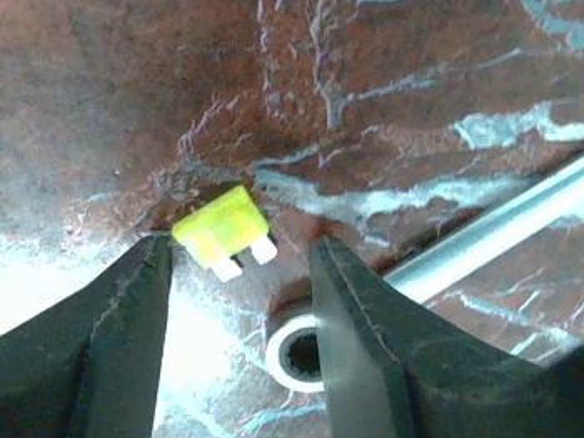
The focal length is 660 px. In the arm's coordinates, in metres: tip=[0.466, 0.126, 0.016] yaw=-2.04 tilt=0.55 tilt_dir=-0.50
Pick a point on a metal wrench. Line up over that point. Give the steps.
Metal wrench: at (541, 201)
Where the gripper would land: (219, 245)
Offset right in the picture ~ 0.071 m
Offset up in the picture ~ 0.011 m
Picture right, in the arm's axes = (cos(yaw), sin(yaw)) = (cos(-2.04), sin(-2.04)) = (-0.452, -0.892)
Picture up, in the arm's axes = (-sin(yaw), cos(yaw)) = (0.892, -0.452)
Move = offset right * picture right + offset up * picture up = 0.071 * (-0.452, -0.892) + 0.011 * (0.892, -0.452) = (-0.022, -0.068) m
Target = tip + move = (0.466, 0.126) + (-0.022, -0.068) = (0.444, 0.058) m
Length of the move = sqrt((-0.022)**2 + (-0.068)**2) = 0.071 m
Already lined up (within 0.02 m)? 0.071 >= 0.02, so no
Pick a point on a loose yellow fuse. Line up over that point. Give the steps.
Loose yellow fuse: at (221, 229)
Where the gripper would land: (219, 245)
Offset right in the picture ~ 0.000 m
Offset up in the picture ~ 0.006 m
Picture right, in the arm's axes = (cos(yaw), sin(yaw)) = (cos(-2.04), sin(-2.04)) = (-0.452, -0.892)
Picture up, in the arm's axes = (-sin(yaw), cos(yaw)) = (0.892, -0.452)
Move = offset right * picture right + offset up * picture up = 0.000 * (-0.452, -0.892) + 0.006 * (0.892, -0.452) = (0.005, -0.003) m
Target = tip + move = (0.466, 0.126) + (0.005, -0.003) = (0.471, 0.123) m
Length of the move = sqrt(0.005**2 + (-0.003)**2) = 0.006 m
Already lined up (within 0.02 m)? 0.006 < 0.02, so yes
